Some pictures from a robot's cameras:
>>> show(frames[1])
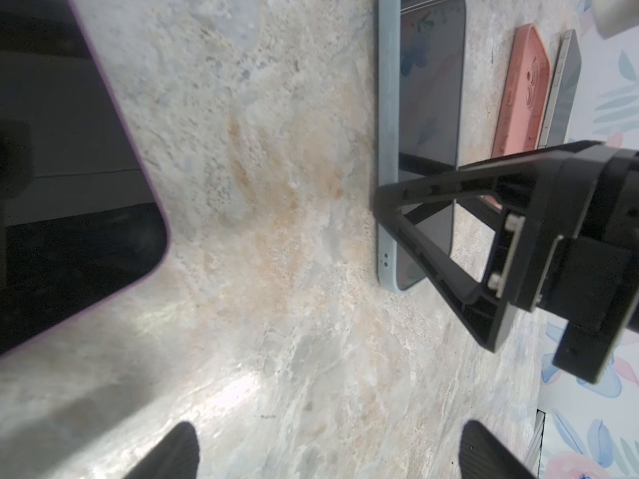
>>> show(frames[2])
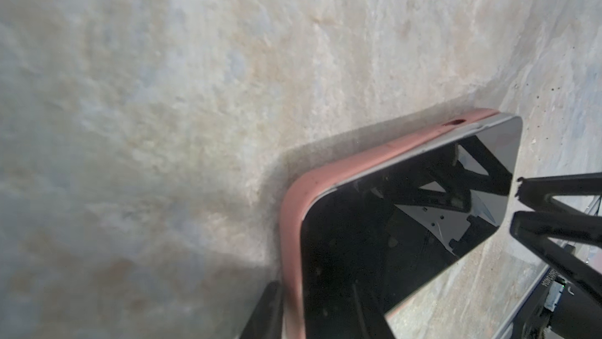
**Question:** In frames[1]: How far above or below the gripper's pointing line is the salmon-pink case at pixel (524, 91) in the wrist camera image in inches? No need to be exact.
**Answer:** 3 in up

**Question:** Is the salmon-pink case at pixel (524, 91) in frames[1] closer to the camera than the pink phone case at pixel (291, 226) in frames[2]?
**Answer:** no

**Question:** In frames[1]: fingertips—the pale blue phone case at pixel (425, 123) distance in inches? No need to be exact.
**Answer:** ~6 in

